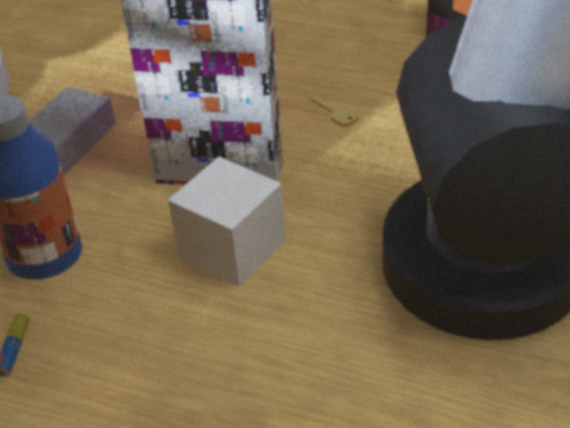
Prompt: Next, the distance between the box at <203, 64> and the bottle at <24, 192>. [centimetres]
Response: around 14.5 cm

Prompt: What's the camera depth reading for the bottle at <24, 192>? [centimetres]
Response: around 60.6 cm

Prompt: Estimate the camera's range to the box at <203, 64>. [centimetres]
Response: around 64.5 cm

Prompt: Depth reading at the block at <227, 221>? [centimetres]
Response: around 61.0 cm

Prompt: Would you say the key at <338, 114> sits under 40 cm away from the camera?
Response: no

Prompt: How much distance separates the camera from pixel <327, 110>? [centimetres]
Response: around 78.5 cm

